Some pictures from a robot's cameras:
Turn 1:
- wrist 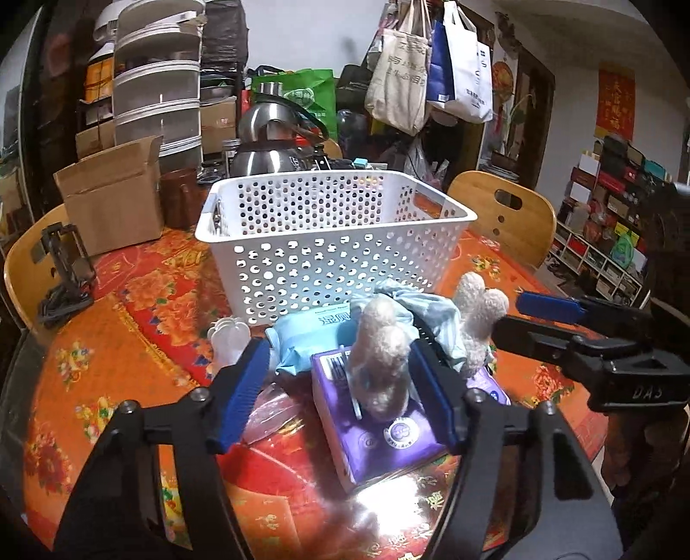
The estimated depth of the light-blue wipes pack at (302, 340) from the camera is 20.6 centimeters.
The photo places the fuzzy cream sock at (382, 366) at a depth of 10.9 centimeters.
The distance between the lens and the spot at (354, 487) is 12.1 centimeters.
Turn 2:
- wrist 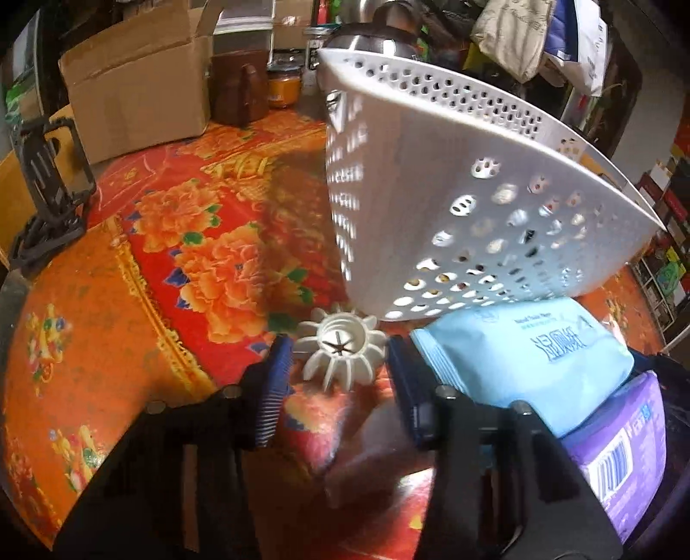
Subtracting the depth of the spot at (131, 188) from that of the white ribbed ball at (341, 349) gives -9.6 centimeters.
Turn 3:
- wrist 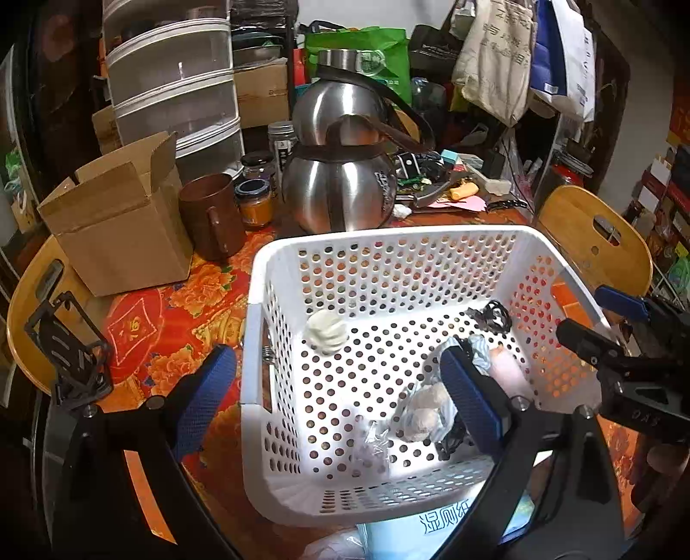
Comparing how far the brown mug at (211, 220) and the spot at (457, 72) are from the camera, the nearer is the brown mug at (211, 220).
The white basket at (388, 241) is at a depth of 23.6 centimeters.
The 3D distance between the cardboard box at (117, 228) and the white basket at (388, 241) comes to 33.5 centimeters.
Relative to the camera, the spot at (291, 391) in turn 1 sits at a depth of 21.9 centimeters.
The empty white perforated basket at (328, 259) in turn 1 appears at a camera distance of 24.1 centimeters.
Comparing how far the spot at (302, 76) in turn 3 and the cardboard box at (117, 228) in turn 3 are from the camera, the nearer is the cardboard box at (117, 228) in turn 3.
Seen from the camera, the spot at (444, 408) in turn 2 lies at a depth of 6.9 centimeters.
